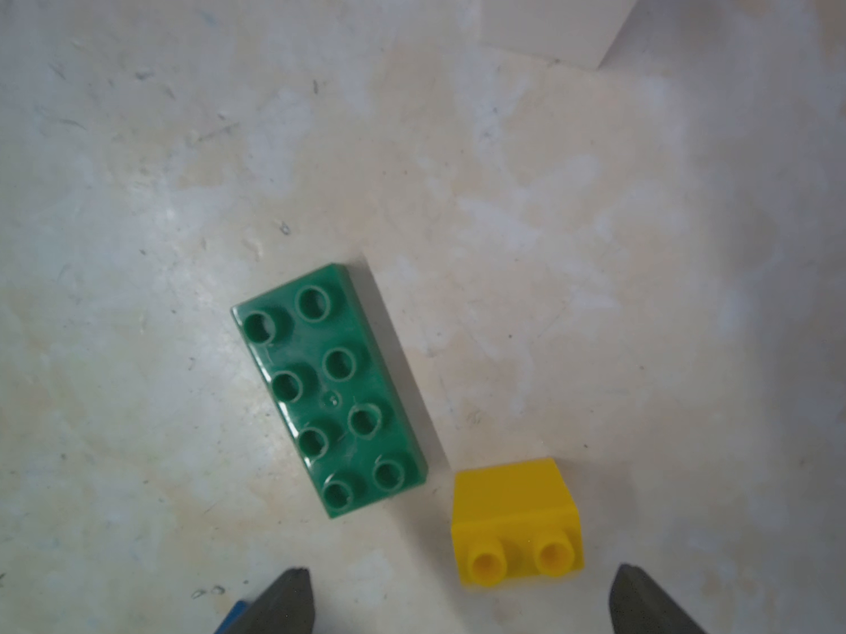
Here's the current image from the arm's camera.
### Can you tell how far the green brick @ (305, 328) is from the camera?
~10.3 cm.

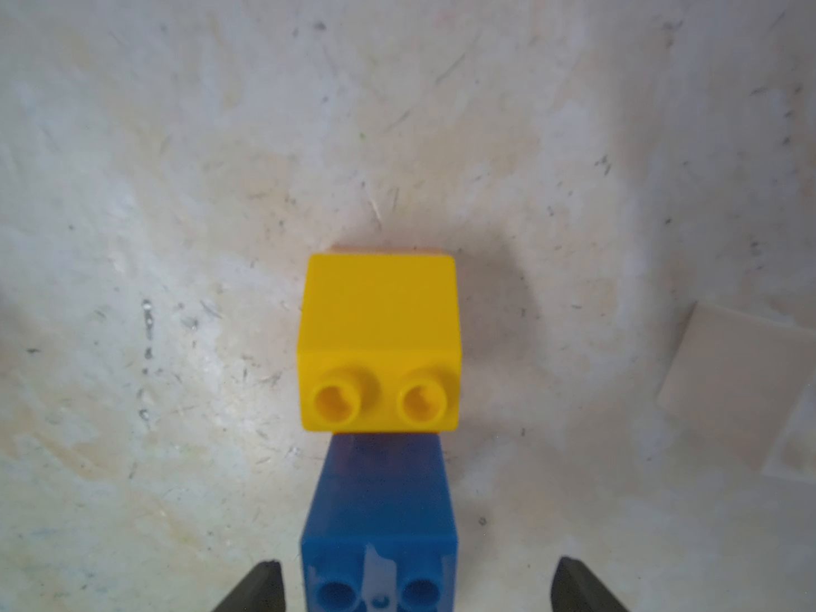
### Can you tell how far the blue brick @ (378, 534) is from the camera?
~7.3 cm.

